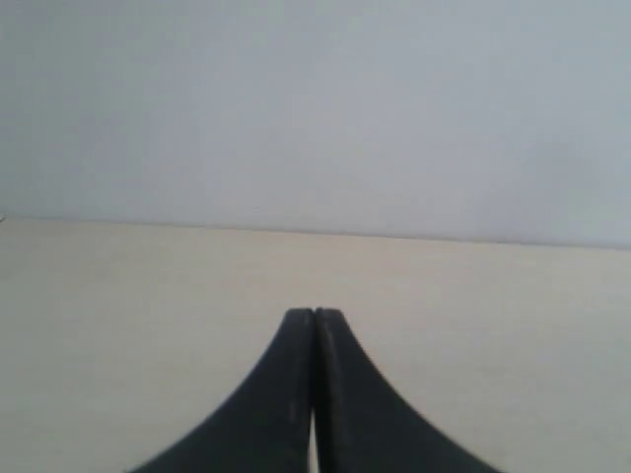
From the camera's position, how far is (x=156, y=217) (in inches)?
27.87

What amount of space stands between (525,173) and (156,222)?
541 millimetres

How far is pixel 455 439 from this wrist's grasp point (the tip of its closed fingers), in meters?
0.336

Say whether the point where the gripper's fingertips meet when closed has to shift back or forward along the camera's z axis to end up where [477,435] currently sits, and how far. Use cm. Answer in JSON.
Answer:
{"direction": "forward", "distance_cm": 28.2}

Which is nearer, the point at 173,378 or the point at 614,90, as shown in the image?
the point at 173,378

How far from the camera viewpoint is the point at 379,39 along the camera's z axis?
2.020 ft

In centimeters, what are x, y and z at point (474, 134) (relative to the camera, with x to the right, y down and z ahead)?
(22.4, -11.1, 67.8)

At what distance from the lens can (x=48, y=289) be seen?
548 mm

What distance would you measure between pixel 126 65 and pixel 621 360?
0.647m

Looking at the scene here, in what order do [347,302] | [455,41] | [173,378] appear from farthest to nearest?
[455,41] → [347,302] → [173,378]

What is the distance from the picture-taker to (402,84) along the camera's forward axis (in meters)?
0.642

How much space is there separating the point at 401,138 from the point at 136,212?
1.290ft

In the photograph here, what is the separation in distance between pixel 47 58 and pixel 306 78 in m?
0.318

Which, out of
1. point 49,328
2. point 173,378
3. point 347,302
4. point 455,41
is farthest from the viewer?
point 455,41

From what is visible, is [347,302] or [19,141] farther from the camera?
[19,141]

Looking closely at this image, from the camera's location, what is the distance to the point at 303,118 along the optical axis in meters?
0.654

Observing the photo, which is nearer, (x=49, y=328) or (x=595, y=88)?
(x=49, y=328)

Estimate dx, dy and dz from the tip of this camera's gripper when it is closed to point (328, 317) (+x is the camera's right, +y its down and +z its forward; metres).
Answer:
(0.002, -0.008, -0.010)

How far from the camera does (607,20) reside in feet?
2.006

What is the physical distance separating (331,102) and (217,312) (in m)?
0.311

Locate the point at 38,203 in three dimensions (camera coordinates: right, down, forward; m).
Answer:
(-0.388, -0.015, 0.691)

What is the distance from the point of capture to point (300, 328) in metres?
0.102

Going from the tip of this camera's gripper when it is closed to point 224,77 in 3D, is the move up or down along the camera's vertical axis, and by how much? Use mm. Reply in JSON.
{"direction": "up", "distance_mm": 207}

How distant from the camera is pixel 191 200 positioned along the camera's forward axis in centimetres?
69.8

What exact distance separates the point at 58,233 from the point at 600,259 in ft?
2.469

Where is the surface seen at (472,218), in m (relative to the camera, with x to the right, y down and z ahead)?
(0.242, 0.006, 0.741)

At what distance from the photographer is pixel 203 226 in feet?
2.353
